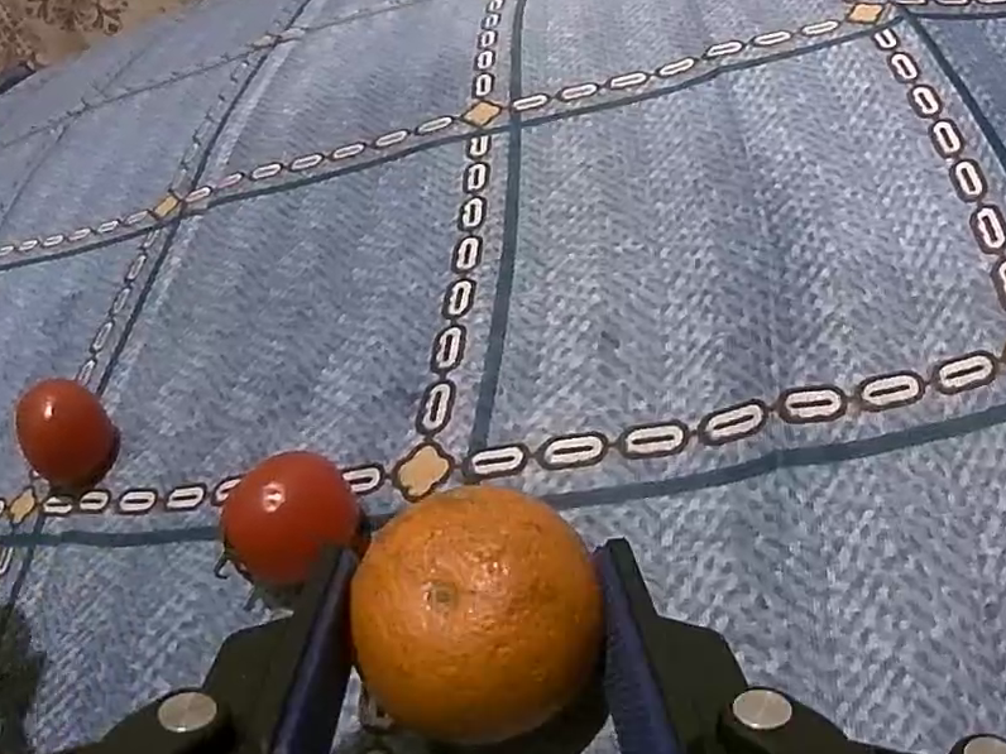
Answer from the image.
width of the orange located at x=478, y=594? Reply in plain English.
Answer: Just about 3.5 centimetres.
Say the depth of the red tomato located at x=295, y=503. Reply in plain English.
Answer: 14.2 centimetres, roughly.
which is nearer, the blue bedspread located at x=877, y=229 or the orange located at x=478, y=594
Reply in plain English.
Answer: The orange, it seems.
